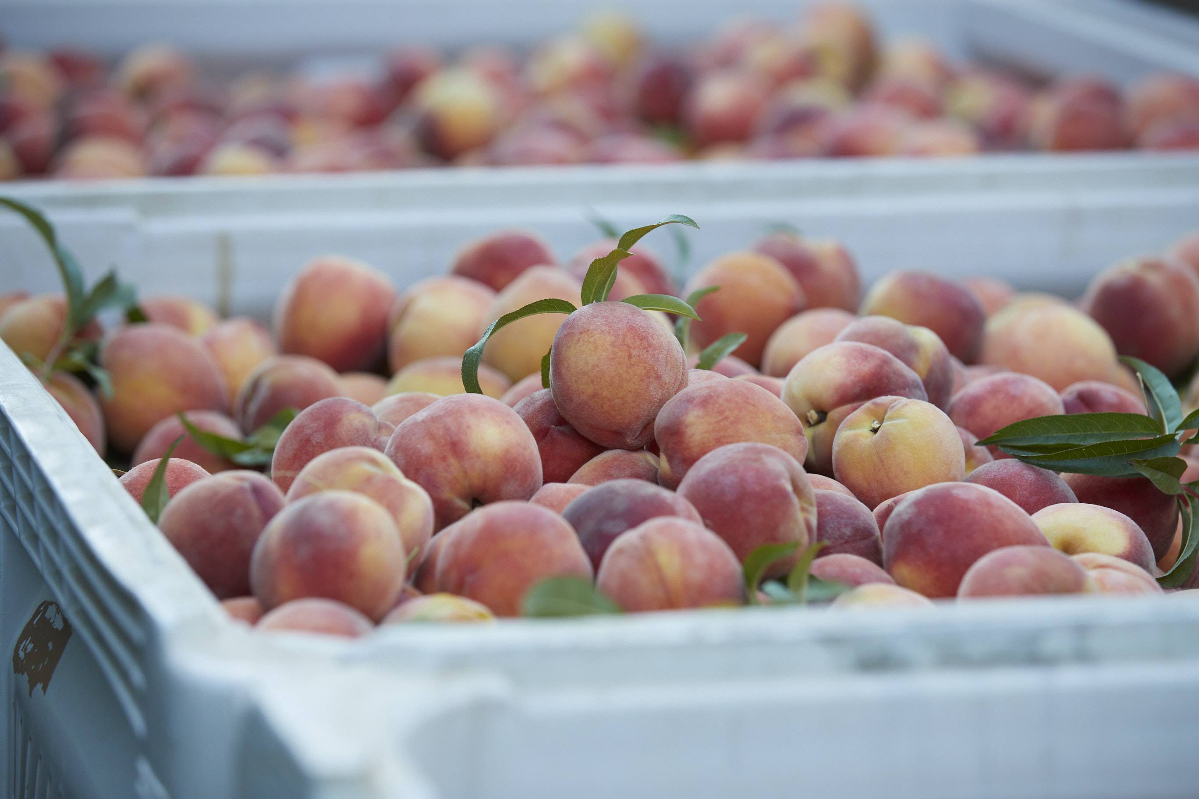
Measure the width of the peach near <945, 535> from the image. Answer in centimeters. Digits only.
7.0
Distance of the peach near <945, 535> from the lens (centimeters)? Digits only.
80.7
Please compute the straight-line distance between the peach near <945, 535> and the narrow green leaf near <1074, 430>. Answer in centimeters. Digits only.
14.8
